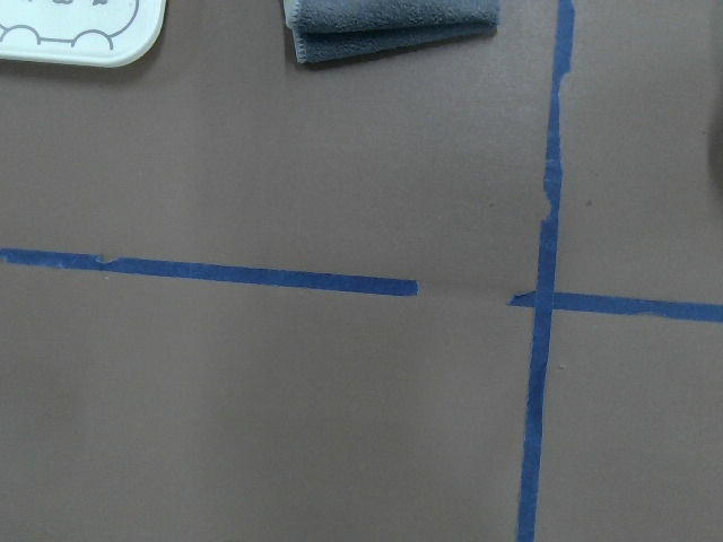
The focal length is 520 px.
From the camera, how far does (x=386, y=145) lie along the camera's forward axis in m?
0.31

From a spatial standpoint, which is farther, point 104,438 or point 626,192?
point 104,438

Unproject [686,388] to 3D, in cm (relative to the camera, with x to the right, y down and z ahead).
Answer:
(18.0, 6.7, 29.0)

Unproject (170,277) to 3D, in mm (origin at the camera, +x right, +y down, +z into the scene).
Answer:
(-118, 5, 320)

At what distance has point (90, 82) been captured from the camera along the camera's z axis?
1.080 ft

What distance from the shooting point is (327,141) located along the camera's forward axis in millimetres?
314

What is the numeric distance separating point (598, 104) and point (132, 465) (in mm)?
349

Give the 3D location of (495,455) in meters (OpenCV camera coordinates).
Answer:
(0.076, 0.106, 0.298)

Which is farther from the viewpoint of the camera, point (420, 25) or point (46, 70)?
point (46, 70)

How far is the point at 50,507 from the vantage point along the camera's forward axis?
32.1 centimetres

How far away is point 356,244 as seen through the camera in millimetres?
310

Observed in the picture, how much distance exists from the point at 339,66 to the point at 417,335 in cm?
16.8

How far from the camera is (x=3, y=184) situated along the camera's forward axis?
0.33 meters

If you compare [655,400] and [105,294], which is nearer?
[655,400]

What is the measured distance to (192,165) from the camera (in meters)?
0.32

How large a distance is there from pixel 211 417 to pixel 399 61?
241 millimetres

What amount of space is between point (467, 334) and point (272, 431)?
0.13m

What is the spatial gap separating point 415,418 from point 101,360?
195mm

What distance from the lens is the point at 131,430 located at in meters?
0.32

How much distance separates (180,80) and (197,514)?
26.5 cm

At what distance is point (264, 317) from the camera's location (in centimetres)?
31.3
